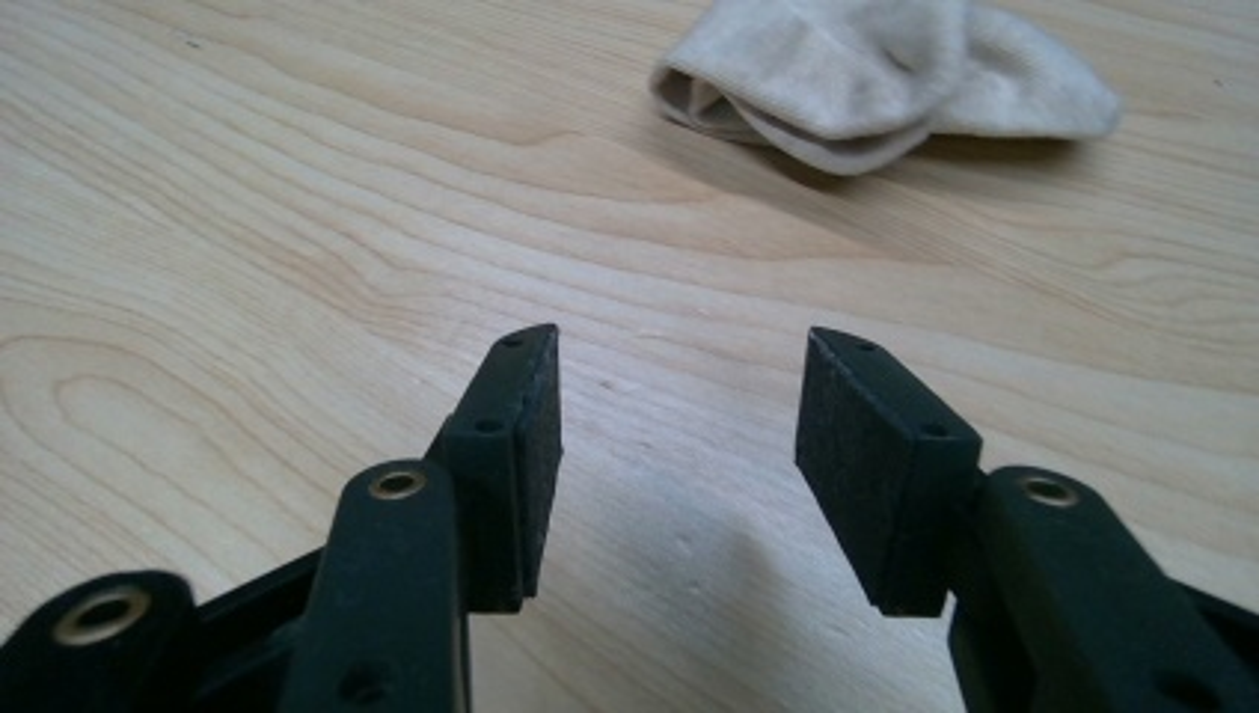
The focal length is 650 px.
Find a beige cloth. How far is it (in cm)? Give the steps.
Location: (832, 81)
Opposite edges: (651, 87), (1106, 87)
Apparent size = 1106 - 651 = 455 px
Real size ≈ 12.1 cm
Distance = focal length * real size / apparent size = 650 * 12.1 / 455 = 17.3 cm
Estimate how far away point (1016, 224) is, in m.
0.17
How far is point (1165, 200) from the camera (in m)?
0.17
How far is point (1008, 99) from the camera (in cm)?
16.8
